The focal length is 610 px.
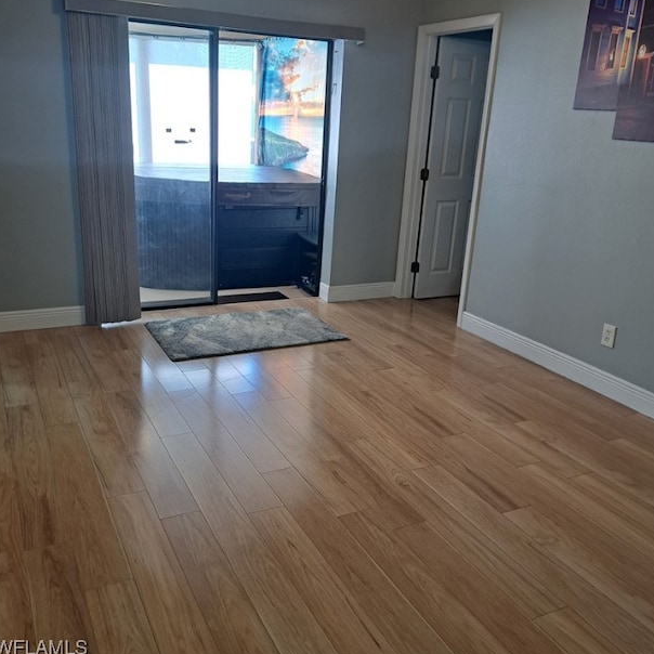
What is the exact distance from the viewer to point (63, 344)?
3.84 metres

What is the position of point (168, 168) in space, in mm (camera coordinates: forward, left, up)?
(4456, 1162, 1162)

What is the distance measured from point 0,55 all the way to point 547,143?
3304mm

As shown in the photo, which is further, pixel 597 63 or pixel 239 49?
pixel 239 49

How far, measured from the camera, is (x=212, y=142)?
4.48m

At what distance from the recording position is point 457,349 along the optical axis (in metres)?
4.19

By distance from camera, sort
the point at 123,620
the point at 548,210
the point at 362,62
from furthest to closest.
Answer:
the point at 362,62 → the point at 548,210 → the point at 123,620

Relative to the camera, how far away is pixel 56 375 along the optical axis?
3399mm

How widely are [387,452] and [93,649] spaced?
4.85 ft

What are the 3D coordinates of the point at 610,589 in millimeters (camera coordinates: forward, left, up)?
(2021, -931, -863)

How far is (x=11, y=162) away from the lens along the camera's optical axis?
12.2 ft

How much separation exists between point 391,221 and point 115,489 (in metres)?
3.46

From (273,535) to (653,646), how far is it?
1.22 m

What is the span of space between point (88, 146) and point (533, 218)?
2.88 meters

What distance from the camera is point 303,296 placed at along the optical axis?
528 centimetres

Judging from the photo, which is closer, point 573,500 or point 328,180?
point 573,500

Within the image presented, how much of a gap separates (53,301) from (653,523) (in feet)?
12.0

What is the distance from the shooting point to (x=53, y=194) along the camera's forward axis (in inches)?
153

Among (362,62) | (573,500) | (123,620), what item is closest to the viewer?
(123,620)

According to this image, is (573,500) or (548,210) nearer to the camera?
(573,500)

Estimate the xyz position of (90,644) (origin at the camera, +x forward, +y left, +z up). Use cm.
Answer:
(169, 65, -88)

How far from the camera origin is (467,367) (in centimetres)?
387

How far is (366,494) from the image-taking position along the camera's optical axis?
8.06ft
